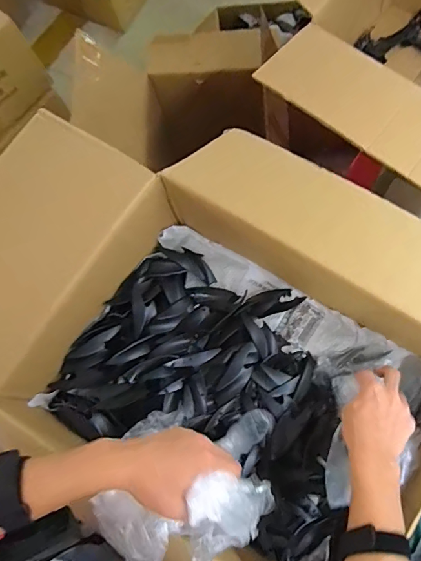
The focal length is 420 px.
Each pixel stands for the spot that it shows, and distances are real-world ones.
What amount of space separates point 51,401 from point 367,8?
107.8 centimetres

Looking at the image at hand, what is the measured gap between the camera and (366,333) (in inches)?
24.70

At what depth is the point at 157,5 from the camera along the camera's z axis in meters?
1.945

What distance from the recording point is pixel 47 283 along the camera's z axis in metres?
0.764

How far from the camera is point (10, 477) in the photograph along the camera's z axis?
387 millimetres

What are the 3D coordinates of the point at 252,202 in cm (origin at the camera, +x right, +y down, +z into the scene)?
(7.2, -11.7, 68.6)

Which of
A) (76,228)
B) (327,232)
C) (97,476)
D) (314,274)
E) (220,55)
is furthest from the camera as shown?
(220,55)

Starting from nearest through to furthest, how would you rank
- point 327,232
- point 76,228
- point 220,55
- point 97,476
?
point 97,476 → point 327,232 → point 76,228 → point 220,55

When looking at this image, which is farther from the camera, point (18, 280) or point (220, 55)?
point (220, 55)

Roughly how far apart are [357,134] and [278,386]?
461 millimetres

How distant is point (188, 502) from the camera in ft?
1.273

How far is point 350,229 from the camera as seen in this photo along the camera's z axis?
2.038 feet

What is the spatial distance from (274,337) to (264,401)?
4.14 inches

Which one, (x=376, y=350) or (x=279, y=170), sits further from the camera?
(x=279, y=170)

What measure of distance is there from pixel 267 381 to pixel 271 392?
1.9cm

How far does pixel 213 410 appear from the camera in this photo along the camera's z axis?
589 mm

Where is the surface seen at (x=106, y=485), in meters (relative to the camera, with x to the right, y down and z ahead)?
(-0.095, 0.193, 0.389)

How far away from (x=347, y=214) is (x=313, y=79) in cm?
29.1

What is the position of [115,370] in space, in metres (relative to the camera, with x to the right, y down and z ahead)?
(-0.130, 0.132, 0.614)

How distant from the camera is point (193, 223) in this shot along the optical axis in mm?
719

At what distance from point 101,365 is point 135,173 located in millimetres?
295

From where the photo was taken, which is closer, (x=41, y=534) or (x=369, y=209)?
(x=41, y=534)

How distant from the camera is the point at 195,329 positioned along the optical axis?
2.134 ft
